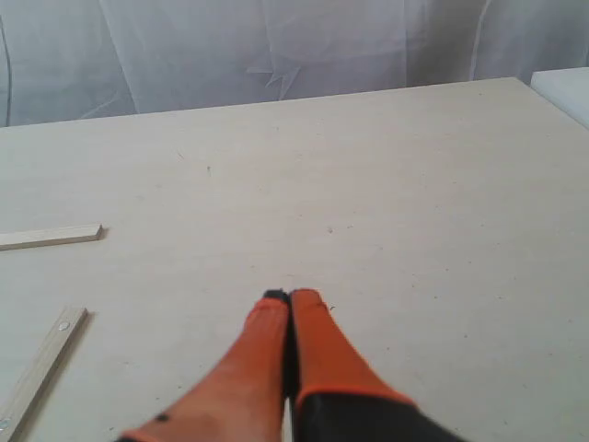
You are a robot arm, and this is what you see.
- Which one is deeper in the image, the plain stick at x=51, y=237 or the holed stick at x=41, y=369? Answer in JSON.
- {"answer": "plain stick"}
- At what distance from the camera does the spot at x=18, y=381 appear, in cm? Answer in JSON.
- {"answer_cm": 30.6}
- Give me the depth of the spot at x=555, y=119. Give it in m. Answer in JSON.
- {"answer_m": 0.564}
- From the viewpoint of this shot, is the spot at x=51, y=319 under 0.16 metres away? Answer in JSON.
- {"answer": false}
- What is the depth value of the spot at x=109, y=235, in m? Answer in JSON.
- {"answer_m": 0.435}
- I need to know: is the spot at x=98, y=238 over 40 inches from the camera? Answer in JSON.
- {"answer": false}
